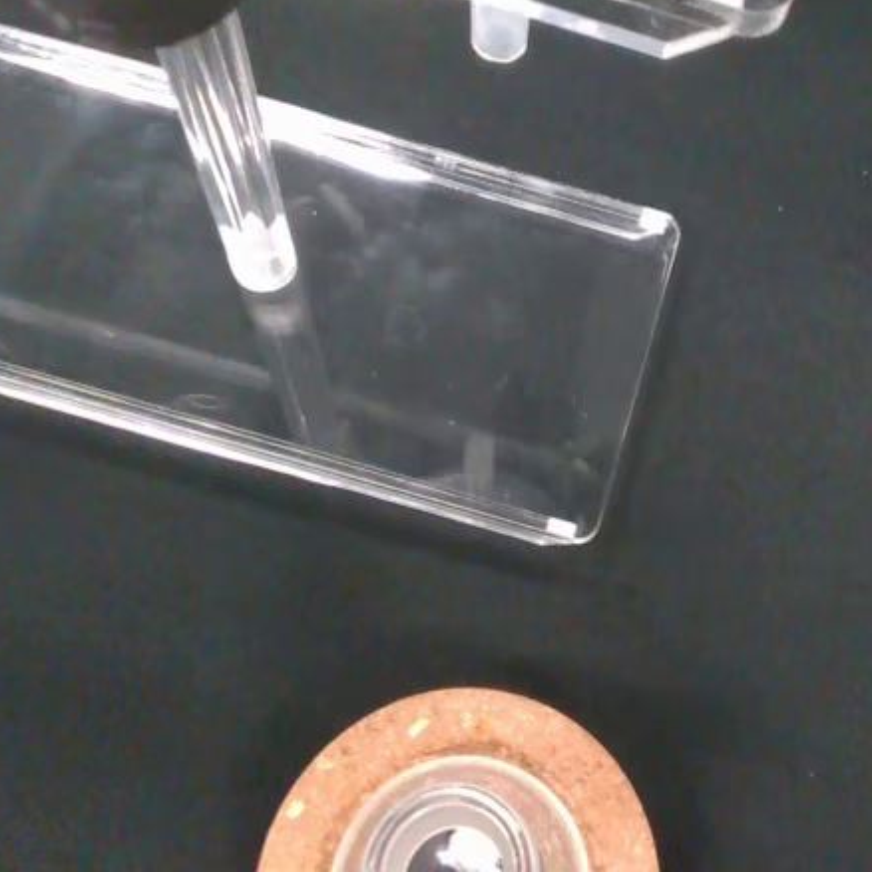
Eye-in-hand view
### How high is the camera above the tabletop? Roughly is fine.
283 mm.

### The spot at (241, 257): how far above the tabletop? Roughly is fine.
20 mm.

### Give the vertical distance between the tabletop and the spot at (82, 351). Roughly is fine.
0 mm.

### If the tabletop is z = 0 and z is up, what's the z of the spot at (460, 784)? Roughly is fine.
27 mm.

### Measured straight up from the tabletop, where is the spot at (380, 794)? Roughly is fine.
27 mm.

